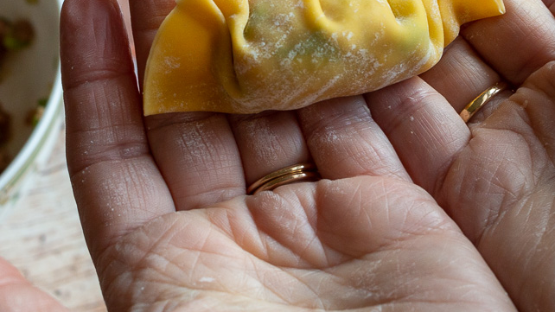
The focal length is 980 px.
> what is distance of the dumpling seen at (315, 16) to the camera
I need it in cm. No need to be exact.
25 centimeters, roughly.
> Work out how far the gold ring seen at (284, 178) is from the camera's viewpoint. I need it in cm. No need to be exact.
That's 26 centimeters.
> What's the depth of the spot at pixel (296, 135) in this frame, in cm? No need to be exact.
26 centimeters or so.
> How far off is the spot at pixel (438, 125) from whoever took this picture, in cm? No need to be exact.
26 centimeters, roughly.
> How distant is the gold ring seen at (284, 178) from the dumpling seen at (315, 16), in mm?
Just about 44 millimeters.
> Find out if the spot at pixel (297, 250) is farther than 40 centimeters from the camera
nope
